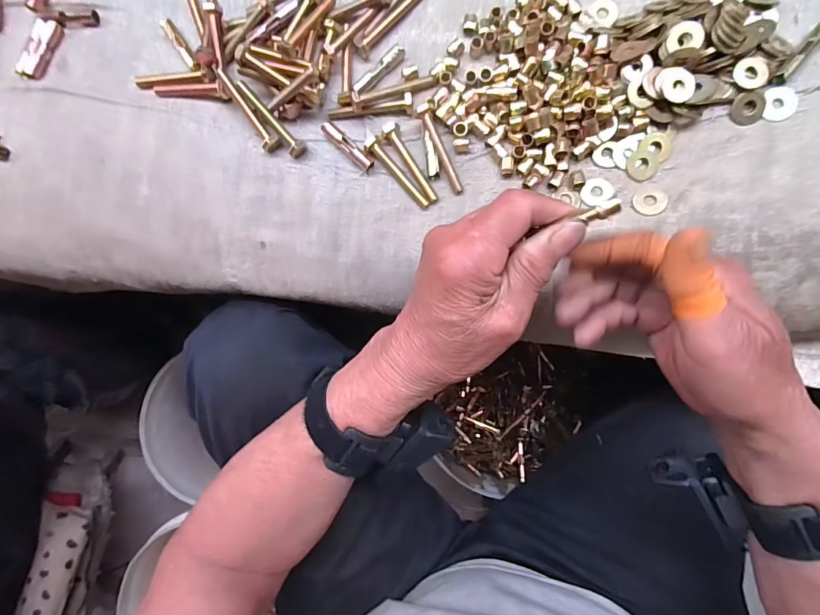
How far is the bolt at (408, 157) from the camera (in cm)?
30.3
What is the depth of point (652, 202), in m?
0.283
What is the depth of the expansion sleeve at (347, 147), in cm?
30.8
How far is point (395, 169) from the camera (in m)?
0.299
